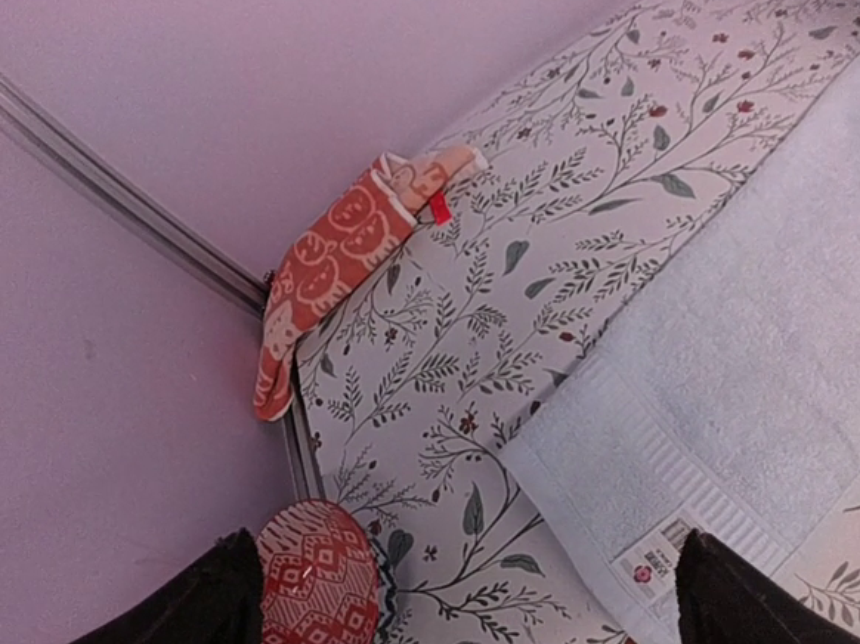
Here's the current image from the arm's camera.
Would you need to slide right to line up with the pale towel @ (x=741, y=393)? Yes.
How far left/right, up/down and in/out from the fingertips is the red patterned bowl @ (x=319, y=597)? Left by 10.0 cm, down by 21.1 cm and forward by 11.9 cm.
How far in front of the end effector tip, along its axis, is the pale towel @ (x=741, y=393)? 13.8 cm.
